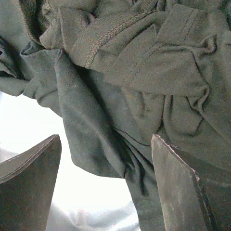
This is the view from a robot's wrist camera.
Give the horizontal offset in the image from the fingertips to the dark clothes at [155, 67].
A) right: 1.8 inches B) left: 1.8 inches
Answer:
A
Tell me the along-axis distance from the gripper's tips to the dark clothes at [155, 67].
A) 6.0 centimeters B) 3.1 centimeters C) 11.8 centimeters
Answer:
A
